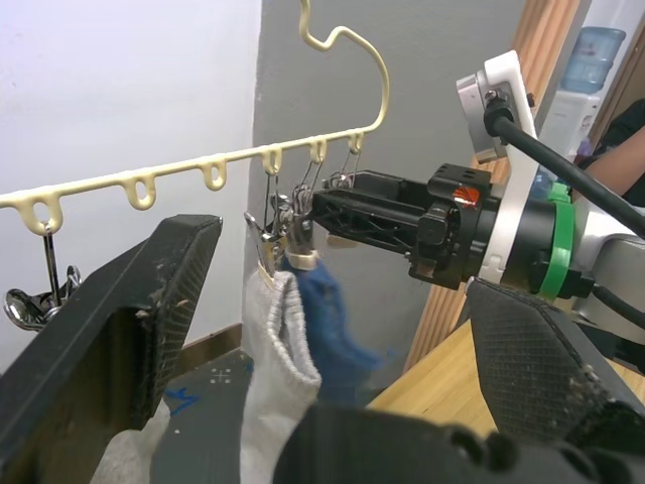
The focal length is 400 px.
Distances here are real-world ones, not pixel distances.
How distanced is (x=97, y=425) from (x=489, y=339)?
8.2 centimetres

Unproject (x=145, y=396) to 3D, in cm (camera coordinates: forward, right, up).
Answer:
(7.0, -3.1, -2.8)

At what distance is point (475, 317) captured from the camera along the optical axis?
104 millimetres

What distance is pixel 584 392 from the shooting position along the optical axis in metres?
0.065

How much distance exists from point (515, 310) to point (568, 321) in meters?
0.011

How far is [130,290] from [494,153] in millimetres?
171

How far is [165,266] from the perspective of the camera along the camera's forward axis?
0.234 ft

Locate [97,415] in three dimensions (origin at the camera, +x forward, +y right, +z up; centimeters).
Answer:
(6.2, -3.5, -2.8)

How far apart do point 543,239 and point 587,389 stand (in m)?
0.132

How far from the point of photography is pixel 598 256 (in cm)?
17.7

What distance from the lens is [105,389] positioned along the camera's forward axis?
0.062 m

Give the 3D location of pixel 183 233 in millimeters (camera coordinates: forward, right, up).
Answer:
(82, -28, 1)

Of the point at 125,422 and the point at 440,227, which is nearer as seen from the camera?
the point at 125,422

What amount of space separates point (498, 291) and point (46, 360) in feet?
0.297

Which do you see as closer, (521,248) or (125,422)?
(125,422)

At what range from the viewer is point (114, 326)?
0.061 meters

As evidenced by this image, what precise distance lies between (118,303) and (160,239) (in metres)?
0.019

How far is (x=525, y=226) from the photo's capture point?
0.595 ft

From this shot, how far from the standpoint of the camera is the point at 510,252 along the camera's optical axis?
183 mm

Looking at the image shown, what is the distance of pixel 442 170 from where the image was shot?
0.207 metres

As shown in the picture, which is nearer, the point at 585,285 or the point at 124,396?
the point at 124,396
